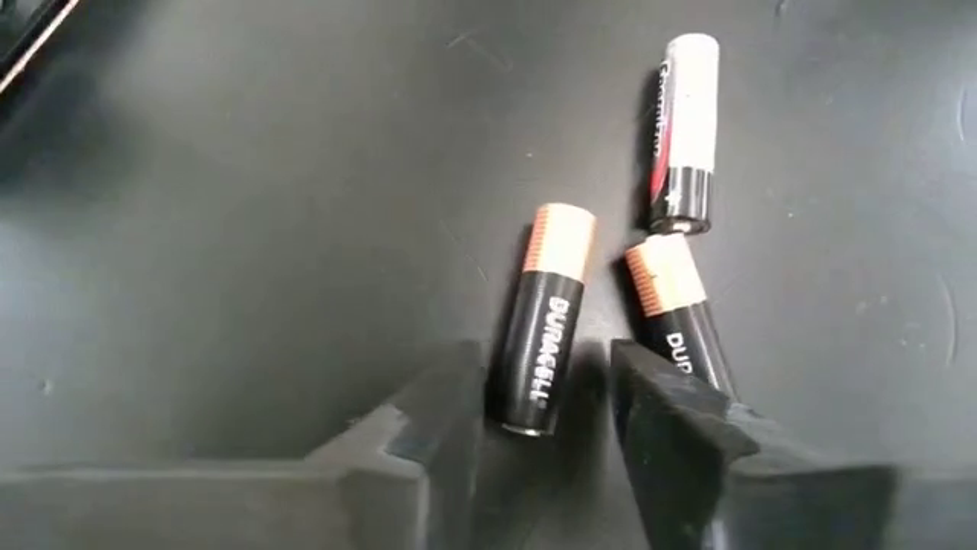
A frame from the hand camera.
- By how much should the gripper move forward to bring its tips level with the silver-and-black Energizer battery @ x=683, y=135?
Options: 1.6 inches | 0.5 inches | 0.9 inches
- 0.9 inches
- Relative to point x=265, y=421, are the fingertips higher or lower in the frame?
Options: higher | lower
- higher
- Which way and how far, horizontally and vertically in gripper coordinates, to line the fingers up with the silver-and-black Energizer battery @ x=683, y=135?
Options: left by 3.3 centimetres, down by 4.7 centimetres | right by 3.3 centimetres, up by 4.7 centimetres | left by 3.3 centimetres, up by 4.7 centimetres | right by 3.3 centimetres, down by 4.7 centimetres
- right by 3.3 centimetres, up by 4.7 centimetres
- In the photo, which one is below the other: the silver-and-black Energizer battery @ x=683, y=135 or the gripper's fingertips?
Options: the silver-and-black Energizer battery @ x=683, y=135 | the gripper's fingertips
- the gripper's fingertips
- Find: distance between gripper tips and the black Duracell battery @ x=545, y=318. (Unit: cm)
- 1.2 centimetres
